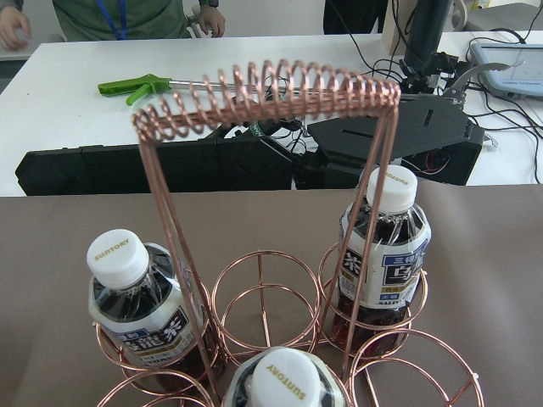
Nearer to camera: the spot at (299, 202), or the spot at (68, 73)?
Options: the spot at (68, 73) | the spot at (299, 202)
the spot at (299, 202)

I need the actual distance from the spot at (260, 345) to the spot at (299, 202), not the on-screen one.
Options: 48.3cm | 20.2cm | 74.8cm | 31.3cm
20.2cm

Give me the range from the camera to the spot at (149, 190).
Options: 125.5cm | 60.1cm
60.1cm

Guess how far the spot at (383, 304) is from the lens.
Options: 62.9cm | 263.1cm | 128.7cm | 30.8cm
30.8cm

How far away from the viewer does the spot at (26, 337) sit?
Options: 13.3cm | 41.4cm | 72.9cm | 23.5cm
41.4cm

Which object has the greater depth, the spot at (260, 345) or the spot at (361, 282)?
Options: the spot at (260, 345) | the spot at (361, 282)
the spot at (260, 345)

how far is it the spot at (26, 337) to the spot at (361, 282)
Options: 60.6cm | 96.6cm | 23.9cm | 38.1cm
38.1cm

